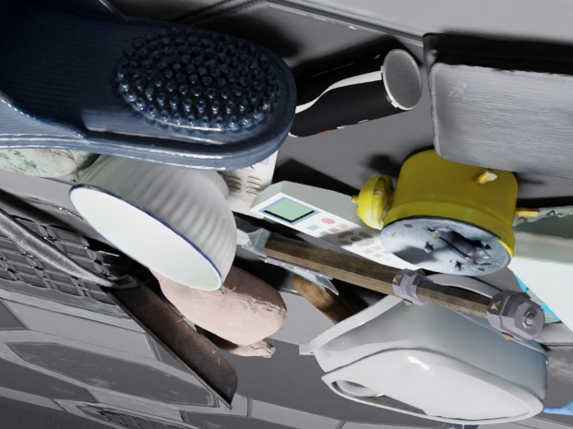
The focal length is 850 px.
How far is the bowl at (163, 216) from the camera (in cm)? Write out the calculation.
Endpoints: (76, 210), (231, 210)
Actual size: about 10.7 cm
Size in pixels = 231 - 76 = 155 px
Depth = focal length * actual size / size in pixels = 850 * 10.7 / 155 = 58.7 cm
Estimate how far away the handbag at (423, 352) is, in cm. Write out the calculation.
Endpoints: (300, 348), (543, 402)
Actual size: about 22.7 cm
Size in pixels = sqrt((543 - 300)^2 + (402 - 348)^2) = 249 px
Depth = focal length * actual size / size in pixels = 850 * 22.7 / 249 = 77.5 cm
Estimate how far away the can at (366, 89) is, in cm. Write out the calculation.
Endpoints: (294, 117), (422, 74)
Actual size: about 7.1 cm
Size in pixels = sqrt((422 - 294)^2 + (117 - 74)^2) = 135 px
Depth = focal length * actual size / size in pixels = 850 * 7.1 / 135 = 44.7 cm
